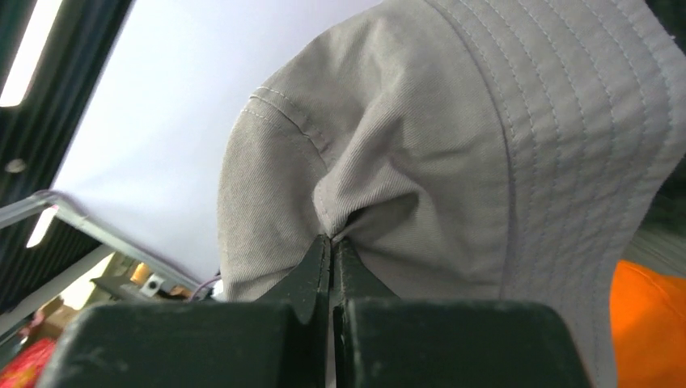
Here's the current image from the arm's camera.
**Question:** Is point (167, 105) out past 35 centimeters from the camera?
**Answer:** Yep

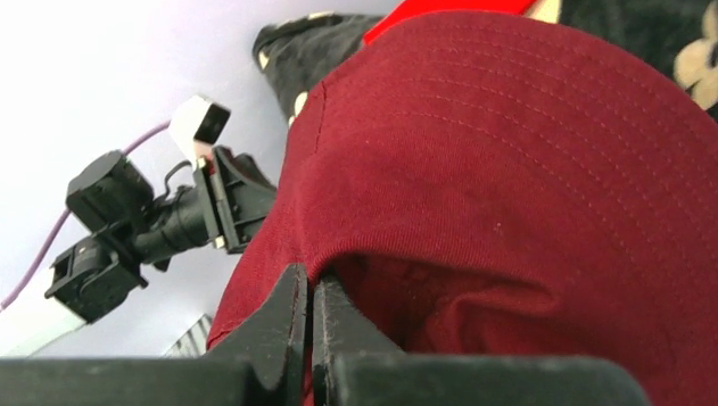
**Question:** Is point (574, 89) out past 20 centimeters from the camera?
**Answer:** Nope

